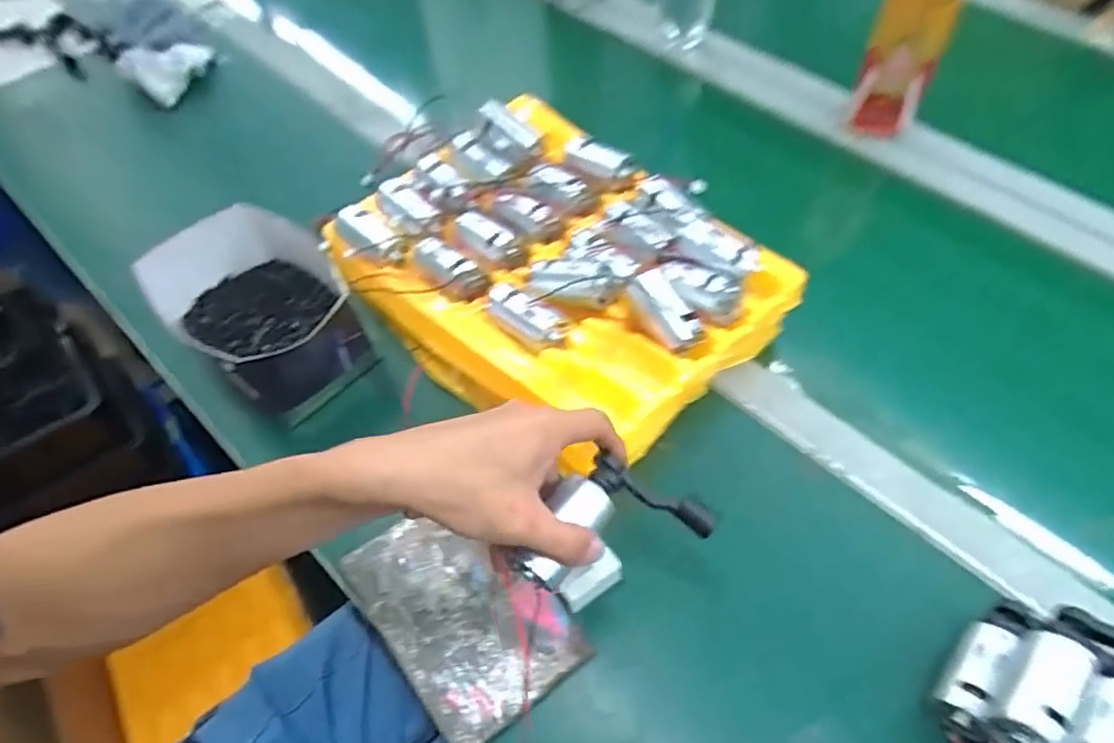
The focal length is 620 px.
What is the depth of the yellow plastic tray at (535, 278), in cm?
50.4
